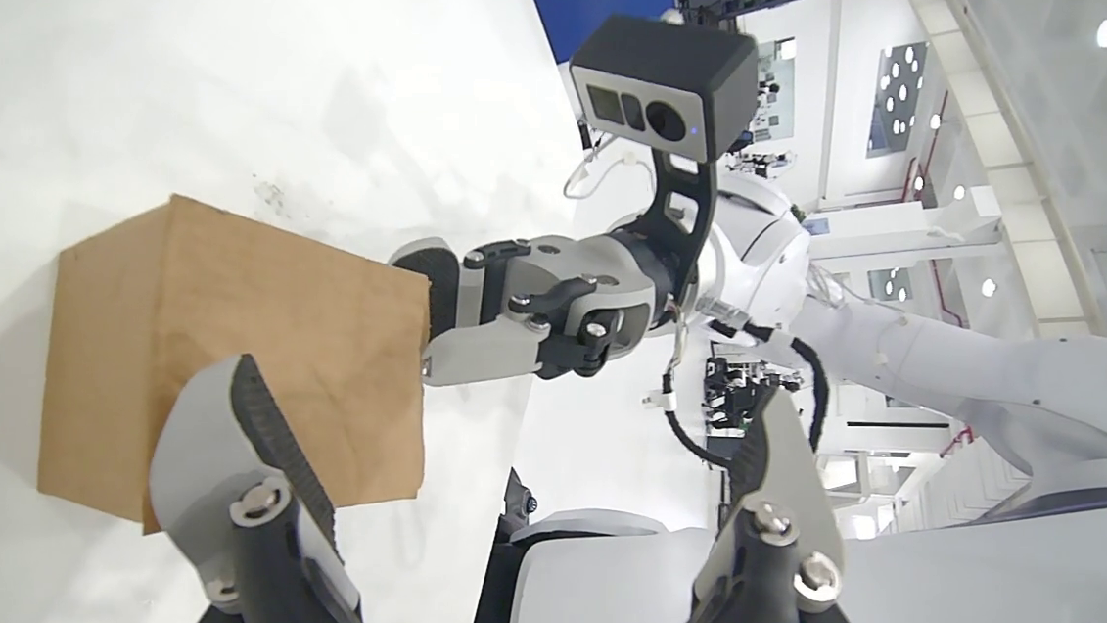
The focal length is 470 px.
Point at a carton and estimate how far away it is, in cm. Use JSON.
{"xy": [233, 326], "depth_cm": 12.0}
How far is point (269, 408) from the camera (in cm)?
9.6
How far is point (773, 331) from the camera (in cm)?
24.0
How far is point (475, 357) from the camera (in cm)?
18.3
